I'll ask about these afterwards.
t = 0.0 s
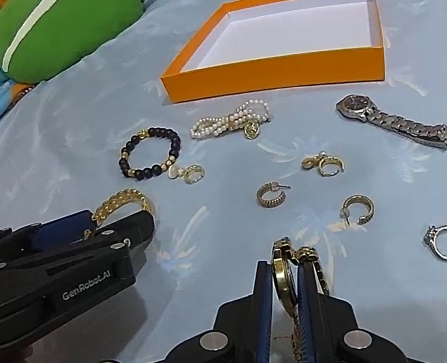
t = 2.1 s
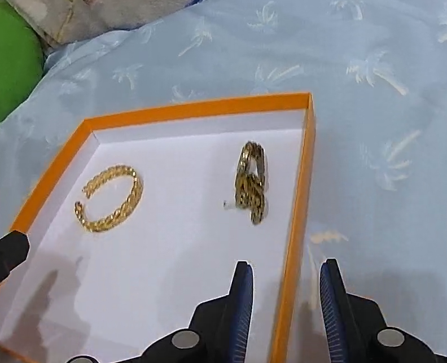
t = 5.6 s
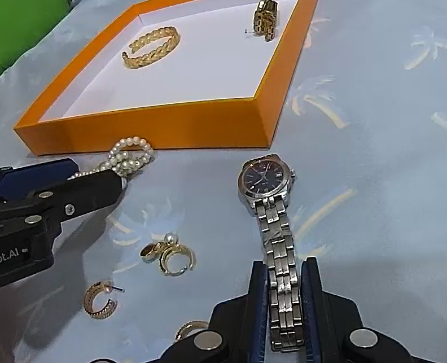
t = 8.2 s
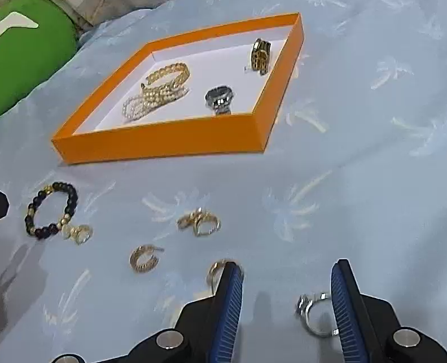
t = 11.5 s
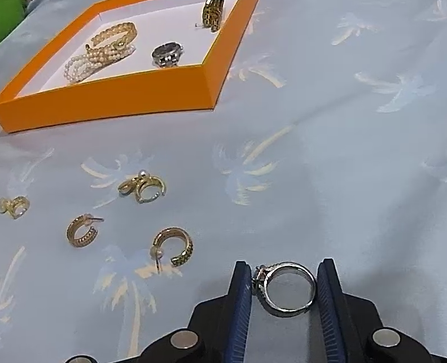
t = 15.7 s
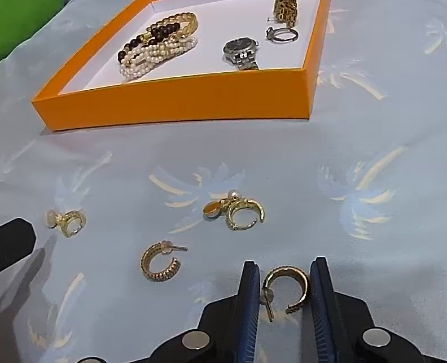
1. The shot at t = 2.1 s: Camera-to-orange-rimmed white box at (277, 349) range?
~13.0 centimetres
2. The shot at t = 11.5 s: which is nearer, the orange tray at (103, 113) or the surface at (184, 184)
The surface at (184, 184)
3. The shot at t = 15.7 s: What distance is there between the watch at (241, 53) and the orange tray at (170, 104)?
~7.2 centimetres
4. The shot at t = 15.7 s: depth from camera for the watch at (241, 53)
~23.7 centimetres
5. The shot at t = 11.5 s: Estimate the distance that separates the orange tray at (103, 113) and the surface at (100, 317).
~14.4 centimetres
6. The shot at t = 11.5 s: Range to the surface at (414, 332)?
~9.9 centimetres
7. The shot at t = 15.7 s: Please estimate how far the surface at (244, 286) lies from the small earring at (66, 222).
~12.5 centimetres
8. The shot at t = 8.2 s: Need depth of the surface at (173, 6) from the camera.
~57.2 centimetres
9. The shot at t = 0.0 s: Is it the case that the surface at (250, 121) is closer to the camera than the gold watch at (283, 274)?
No
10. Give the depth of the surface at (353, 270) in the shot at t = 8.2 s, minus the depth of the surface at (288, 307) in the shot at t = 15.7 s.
3.2 centimetres
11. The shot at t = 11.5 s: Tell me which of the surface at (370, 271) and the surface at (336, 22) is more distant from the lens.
The surface at (336, 22)
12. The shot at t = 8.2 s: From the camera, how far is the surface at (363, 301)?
~9.0 centimetres
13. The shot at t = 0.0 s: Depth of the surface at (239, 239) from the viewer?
~20.2 centimetres
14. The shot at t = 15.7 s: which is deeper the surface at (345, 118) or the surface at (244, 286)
The surface at (345, 118)
